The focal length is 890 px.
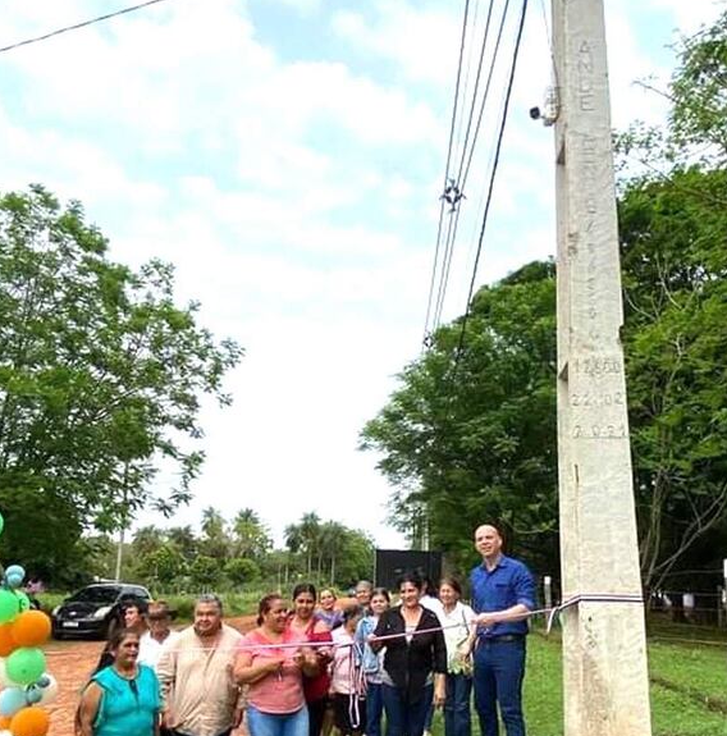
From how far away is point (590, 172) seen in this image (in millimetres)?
5181

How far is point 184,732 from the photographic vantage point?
5335 millimetres

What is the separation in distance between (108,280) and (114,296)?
1.32 feet

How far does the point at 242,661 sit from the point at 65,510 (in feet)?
54.2

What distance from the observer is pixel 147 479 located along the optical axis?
22.7 meters

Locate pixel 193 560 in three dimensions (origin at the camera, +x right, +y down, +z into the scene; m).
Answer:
(-10.59, 12.00, 54.98)

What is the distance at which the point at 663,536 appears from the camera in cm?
2551

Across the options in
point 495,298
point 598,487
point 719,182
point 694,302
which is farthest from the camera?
point 495,298

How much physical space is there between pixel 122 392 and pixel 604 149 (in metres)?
18.0

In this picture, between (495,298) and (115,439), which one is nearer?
(115,439)

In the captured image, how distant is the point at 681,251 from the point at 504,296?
8.54 meters

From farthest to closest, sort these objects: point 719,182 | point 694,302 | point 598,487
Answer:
point 694,302
point 719,182
point 598,487

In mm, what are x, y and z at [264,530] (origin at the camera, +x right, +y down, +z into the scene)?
(-7781, 12765, 69140)

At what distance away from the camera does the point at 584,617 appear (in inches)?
184

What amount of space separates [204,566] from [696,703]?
43586mm

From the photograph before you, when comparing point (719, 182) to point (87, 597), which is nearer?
point (719, 182)

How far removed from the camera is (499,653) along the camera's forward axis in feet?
18.5

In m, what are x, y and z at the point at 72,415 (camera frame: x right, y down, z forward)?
(-6.76, 1.11, 20.56)

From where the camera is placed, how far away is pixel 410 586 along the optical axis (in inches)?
235

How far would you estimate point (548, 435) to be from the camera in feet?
77.9

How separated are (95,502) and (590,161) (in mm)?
18182

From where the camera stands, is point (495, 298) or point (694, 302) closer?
point (694, 302)

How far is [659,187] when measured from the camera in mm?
11308
